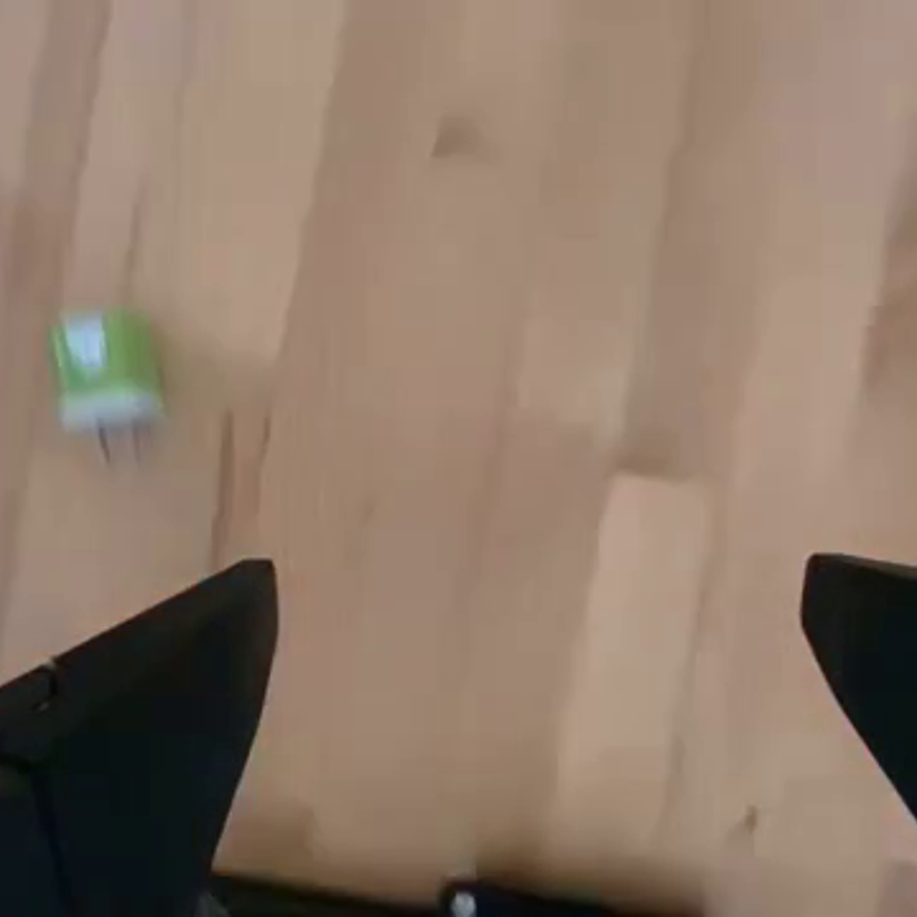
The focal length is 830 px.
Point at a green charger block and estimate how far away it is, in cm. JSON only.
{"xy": [105, 357], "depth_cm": 30.6}
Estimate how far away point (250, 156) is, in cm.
33.6
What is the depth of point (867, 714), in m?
0.094
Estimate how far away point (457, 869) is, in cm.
33.9
